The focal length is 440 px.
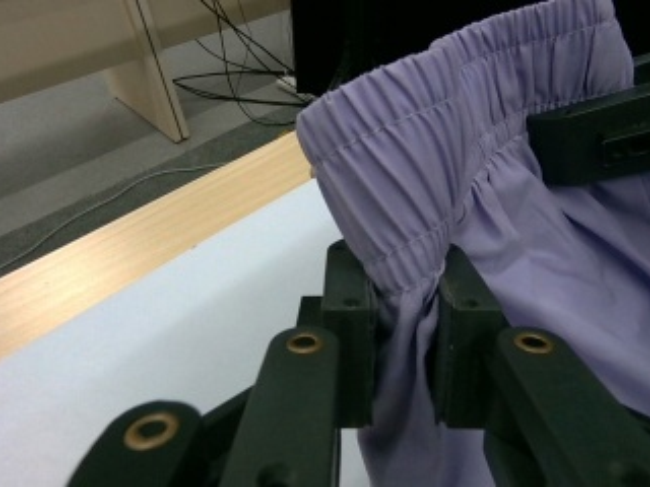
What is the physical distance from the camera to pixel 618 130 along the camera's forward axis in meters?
0.10

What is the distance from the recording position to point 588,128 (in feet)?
0.33

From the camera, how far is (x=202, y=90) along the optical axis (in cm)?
198.3

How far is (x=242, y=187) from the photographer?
40.2cm

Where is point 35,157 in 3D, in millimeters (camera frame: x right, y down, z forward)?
(-1066, -319, 1693)

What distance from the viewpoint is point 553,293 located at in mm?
104

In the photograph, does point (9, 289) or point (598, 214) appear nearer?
point (598, 214)

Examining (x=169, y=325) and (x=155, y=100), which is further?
(x=155, y=100)

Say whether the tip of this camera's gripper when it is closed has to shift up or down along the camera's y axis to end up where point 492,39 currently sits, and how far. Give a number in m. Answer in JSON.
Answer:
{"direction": "up", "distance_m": 0.055}

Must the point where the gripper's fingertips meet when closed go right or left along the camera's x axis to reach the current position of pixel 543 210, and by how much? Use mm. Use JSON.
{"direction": "right", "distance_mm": 40}

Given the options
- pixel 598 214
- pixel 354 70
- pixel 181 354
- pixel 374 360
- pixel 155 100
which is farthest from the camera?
pixel 155 100

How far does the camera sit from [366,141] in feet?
0.27

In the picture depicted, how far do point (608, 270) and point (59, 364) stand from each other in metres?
0.28

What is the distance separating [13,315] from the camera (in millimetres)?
316

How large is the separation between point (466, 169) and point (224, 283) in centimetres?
22.9

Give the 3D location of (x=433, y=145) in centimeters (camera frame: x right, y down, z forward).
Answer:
(2.2, -1.9, 8.6)

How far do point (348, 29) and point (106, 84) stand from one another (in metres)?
1.26

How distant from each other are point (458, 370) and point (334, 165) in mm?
44

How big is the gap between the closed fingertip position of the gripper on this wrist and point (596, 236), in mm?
60

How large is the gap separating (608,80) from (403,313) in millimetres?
78

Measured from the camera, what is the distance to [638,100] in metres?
0.09

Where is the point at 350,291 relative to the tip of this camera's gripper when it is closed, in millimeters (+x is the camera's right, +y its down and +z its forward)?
(-12, 1, -28)

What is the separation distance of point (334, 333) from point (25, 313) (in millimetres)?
317

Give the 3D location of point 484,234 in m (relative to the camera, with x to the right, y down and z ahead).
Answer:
(0.038, -0.002, 0.102)

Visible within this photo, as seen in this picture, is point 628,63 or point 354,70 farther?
point 354,70

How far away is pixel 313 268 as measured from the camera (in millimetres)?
301

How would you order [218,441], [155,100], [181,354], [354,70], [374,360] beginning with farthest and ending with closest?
[155,100], [354,70], [181,354], [374,360], [218,441]
